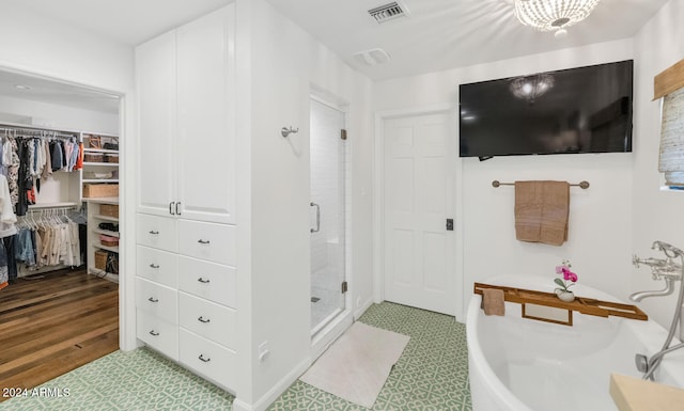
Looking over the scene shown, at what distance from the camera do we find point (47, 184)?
4.40 metres

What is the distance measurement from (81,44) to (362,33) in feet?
6.36

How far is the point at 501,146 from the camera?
254 cm

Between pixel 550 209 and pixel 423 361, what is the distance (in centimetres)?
156

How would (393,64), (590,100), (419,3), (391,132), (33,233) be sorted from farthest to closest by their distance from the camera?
1. (33,233)
2. (391,132)
3. (393,64)
4. (590,100)
5. (419,3)

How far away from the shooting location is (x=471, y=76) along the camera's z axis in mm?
2732

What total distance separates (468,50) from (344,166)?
139 cm

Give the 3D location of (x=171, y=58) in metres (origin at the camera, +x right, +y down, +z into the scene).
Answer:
(-1.16, -1.01, 2.06)

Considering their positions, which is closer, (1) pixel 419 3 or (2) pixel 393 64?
(1) pixel 419 3

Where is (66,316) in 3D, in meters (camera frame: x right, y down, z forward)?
(-2.72, 1.10, 2.99)

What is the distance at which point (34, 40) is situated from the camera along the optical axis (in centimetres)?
186

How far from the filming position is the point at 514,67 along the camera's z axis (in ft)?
8.45

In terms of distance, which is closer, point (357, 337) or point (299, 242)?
point (299, 242)

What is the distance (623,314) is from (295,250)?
2.01m

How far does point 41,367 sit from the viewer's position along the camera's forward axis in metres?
2.17

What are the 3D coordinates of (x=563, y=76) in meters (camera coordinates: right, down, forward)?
(1.69, -0.99, 2.30)

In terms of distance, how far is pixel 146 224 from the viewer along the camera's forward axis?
229cm

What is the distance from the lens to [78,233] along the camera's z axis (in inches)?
178

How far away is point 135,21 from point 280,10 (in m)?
0.99

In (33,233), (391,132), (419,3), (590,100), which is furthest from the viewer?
(33,233)

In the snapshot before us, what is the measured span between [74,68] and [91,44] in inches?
8.9

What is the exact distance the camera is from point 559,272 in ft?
6.68

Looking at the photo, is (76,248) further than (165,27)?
Yes
